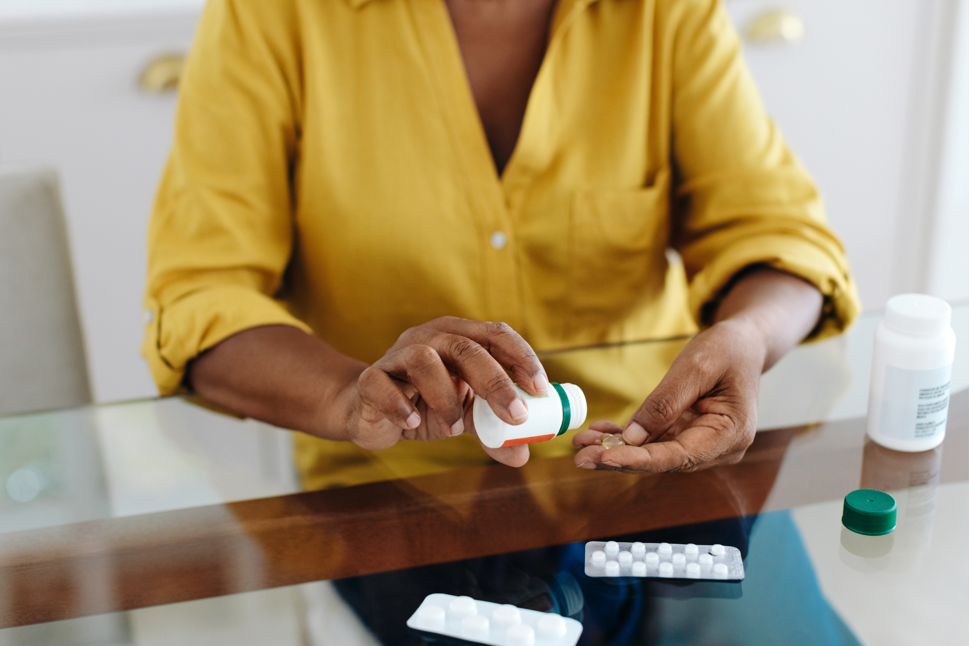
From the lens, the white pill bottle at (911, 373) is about 81.5 cm away.
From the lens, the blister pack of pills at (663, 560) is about 74.1 cm away.
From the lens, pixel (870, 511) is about 76.3 cm away.
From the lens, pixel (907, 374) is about 81.7 cm away.
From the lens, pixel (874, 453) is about 84.8 cm away.
